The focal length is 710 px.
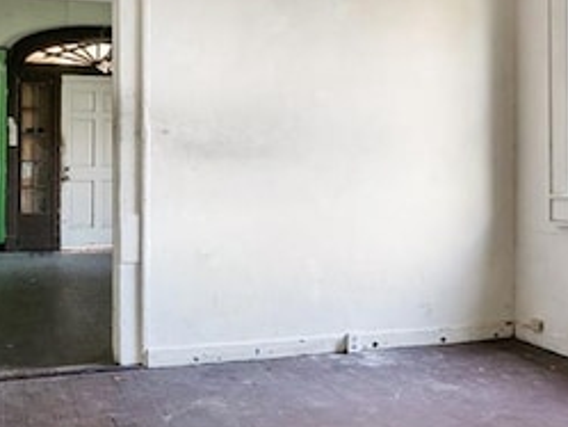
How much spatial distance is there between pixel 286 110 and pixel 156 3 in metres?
0.96

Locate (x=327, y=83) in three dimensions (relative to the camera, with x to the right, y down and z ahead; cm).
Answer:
(25, -78, 421)

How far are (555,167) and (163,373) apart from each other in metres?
2.55

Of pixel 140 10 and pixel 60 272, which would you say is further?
pixel 60 272

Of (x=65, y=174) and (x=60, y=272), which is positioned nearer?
(x=60, y=272)

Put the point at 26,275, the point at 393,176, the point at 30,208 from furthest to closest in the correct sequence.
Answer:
the point at 30,208
the point at 26,275
the point at 393,176

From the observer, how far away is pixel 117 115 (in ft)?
12.5

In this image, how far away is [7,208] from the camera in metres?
8.26

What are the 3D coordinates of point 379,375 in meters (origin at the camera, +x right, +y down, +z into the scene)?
(0.50, 0.84, 3.93)

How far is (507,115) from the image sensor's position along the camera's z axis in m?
4.67

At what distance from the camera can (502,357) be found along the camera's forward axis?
4339 mm

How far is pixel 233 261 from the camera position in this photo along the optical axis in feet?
13.4

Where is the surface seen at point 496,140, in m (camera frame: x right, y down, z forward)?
(1.36, -0.49, 4.66)

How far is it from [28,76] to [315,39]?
527 cm

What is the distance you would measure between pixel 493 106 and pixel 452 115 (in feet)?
1.01

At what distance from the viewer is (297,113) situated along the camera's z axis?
4.16m

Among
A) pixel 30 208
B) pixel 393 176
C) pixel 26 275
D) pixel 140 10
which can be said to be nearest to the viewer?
pixel 140 10

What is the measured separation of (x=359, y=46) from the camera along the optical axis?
14.0 feet

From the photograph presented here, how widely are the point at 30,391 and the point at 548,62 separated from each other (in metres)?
3.43

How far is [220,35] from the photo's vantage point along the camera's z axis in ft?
12.9

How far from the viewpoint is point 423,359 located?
4.24m

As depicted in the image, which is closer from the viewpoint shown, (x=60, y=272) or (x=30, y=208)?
(x=60, y=272)

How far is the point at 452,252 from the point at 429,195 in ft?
1.30
